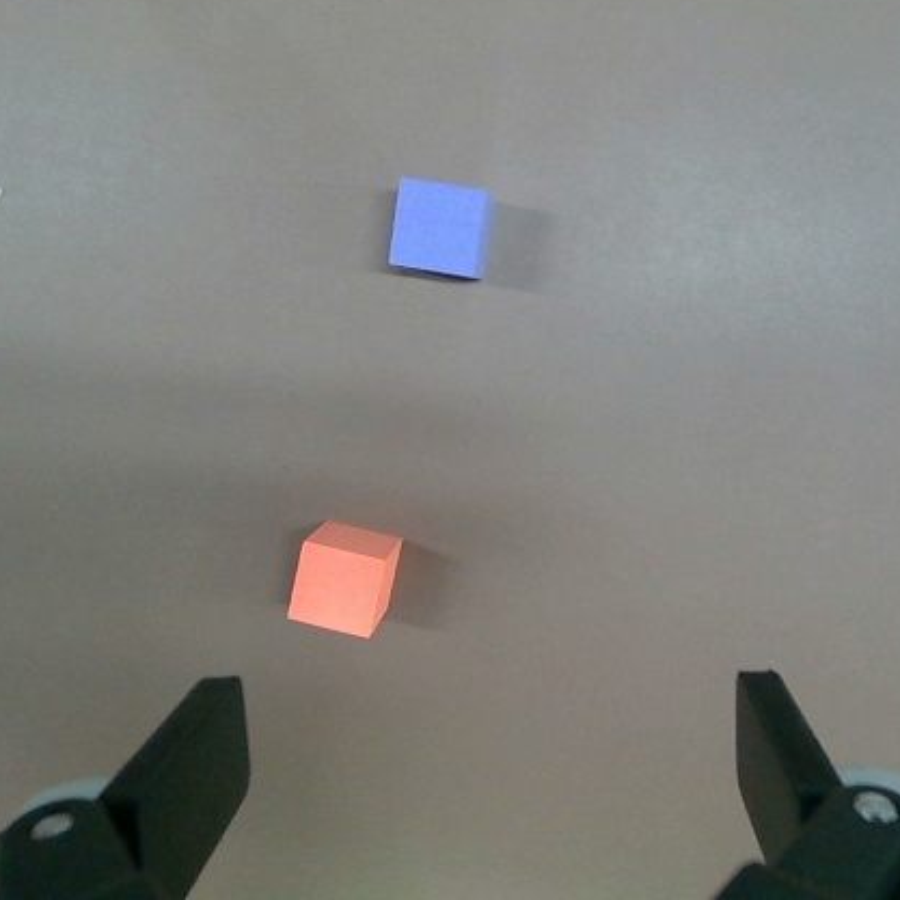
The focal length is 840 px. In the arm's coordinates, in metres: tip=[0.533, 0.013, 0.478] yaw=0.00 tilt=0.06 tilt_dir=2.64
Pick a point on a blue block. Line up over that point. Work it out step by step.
Blue block: pixel (443, 219)
Spot straight below the gripper: (561, 410)
Gap right in the picture ~ -0.078 m
Gap up in the picture ~ 0.138 m
Picture right, in the arm's axes = (cos(yaw), sin(yaw)) = (cos(0.00), sin(0.00)) = (1.000, 0.000)
Picture up, in the arm's axes = (-sin(yaw), cos(yaw)) = (0.000, 1.000)
Move = gap right * picture right + gap up * picture up = -0.078 * (1.000, 0.000) + 0.138 * (0.000, 1.000) = (-0.078, 0.138) m
Target = tip + move = (0.533, 0.013) + (-0.078, 0.138) = (0.455, 0.151) m
Distance to move = sqrt((-0.078)**2 + 0.138**2) = 0.159 m
Lined up to begin with (within 0.02 m)? 0.159 >= 0.02, so no
